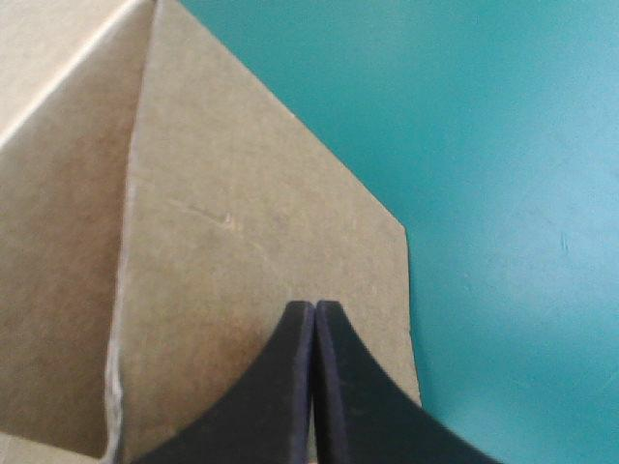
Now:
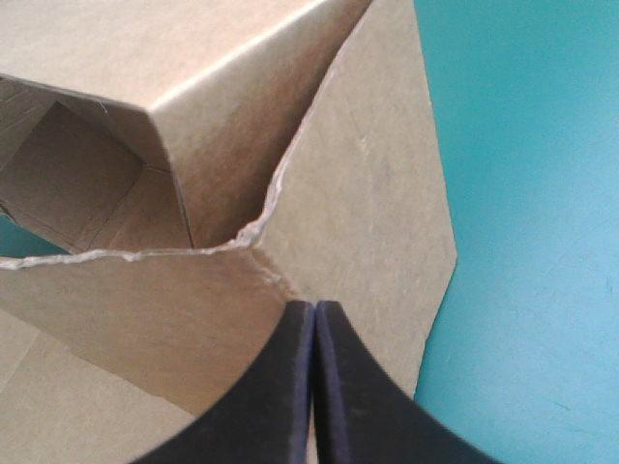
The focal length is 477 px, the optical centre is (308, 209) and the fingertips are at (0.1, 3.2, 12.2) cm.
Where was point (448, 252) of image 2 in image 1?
[394, 234]
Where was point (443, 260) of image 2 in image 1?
[392, 245]
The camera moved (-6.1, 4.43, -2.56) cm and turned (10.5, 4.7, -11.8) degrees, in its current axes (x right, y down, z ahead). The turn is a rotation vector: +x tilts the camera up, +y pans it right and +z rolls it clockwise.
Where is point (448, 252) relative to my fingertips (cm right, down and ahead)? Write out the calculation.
Same point in image 1: (394, 234)
Lens distortion: small
With the camera's turn undone = (394, 234) rotated by (-10.5, -4.7, 11.8) degrees = (340, 336)
Disparity in x = 340 - 448 = -108 px
Pixels from centre = 340 - 308 = 32 px
Depth = (focal length * move right - pixels from centre * move ahead) / disparity = (477 * (-6.1) - 32 * (-2.56)) / (-108) = (-2909.7 - (-81.92)) / (-108) = -2827.78 / (-108) = 26.2 cm
Right of the camera = (x - centre x) * depth / focal length = (448 - 308) * 26.2 / 477 = 7.7 cm
Down from the camera = (y - centre y) * depth / focal length = (252 - 209) * 26.2 / 477 = 2.4 cm
From the fingertips = (right, down, depth) - fingertips = (7.7, 2.4, 26.2) - (0.1, 3.2, 12.2) = (7.6, -0.8, 14.0) cm
Between the fingers? no
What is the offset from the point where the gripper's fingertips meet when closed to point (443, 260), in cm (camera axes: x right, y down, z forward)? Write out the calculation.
Same point in image 1: (392, 245)
Lens distortion: small
With the camera's turn undone = (392, 245) rotated by (-10.5, -4.7, 11.8) degrees = (336, 347)
Disparity in x = 336 - 443 = -107 px
Pixels from centre = 336 - 308 = 28 px
Depth = (focal length * move right - pixels from centre * move ahead) / disparity = (477 * (-6.1) - 28 * (-2.56)) / (-107) = (-2909.7 - (-71.68)) / (-107) = -2838.02 / (-107) = 26.5 cm
Right of the camera = (x - centre x) * depth / focal length = (443 - 308) * 26.5 / 477 = 7.5 cm
Down from the camera = (y - centre y) * depth / focal length = (260 - 209) * 26.5 / 477 = 2.8 cm
From the fingertips = (right, down, depth) - fingertips = (7.5, 2.8, 26.5) - (0.1, 3.2, 12.2) = (7.4, -0.4, 14.3) cm
Between the fingers? no
